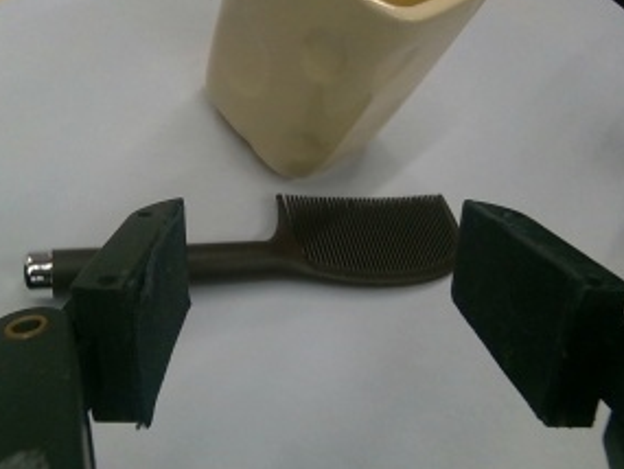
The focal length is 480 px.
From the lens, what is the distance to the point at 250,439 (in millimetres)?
190

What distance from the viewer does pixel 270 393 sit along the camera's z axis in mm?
201

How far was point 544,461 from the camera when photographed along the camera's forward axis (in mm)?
234

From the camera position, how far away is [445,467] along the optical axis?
21.5cm

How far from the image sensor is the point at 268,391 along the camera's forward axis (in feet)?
0.66

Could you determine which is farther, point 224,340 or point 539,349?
point 224,340

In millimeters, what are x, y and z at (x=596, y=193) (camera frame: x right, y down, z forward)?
(194, -28, 341)

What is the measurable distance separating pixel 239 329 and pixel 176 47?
0.17 m

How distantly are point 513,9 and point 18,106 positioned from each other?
0.39m

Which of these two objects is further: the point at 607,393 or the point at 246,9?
the point at 246,9

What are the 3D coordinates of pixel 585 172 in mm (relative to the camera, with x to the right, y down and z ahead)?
(191, -44, 348)

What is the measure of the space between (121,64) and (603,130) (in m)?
0.35

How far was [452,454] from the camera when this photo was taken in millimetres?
219

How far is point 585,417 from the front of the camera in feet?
0.26

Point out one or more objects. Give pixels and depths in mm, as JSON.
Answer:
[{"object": "brush", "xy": [325, 248], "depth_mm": 231}]

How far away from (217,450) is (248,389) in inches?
1.04

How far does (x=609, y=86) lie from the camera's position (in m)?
0.41
